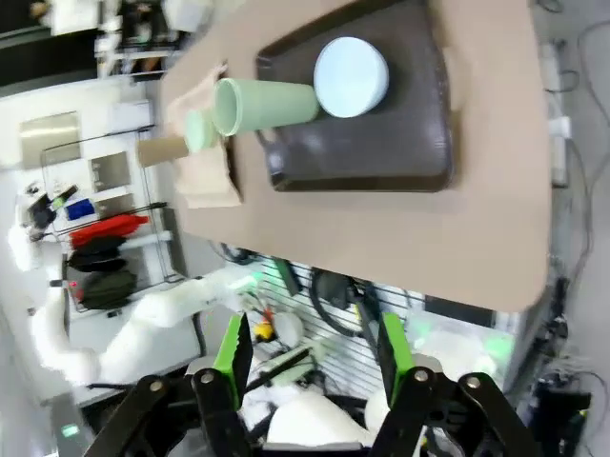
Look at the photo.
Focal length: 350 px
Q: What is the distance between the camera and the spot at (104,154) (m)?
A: Around 3.93m.
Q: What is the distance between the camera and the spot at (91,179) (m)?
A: Around 3.87m.
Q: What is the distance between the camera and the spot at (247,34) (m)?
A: Around 0.66m.
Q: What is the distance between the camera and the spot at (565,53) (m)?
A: Around 0.84m.
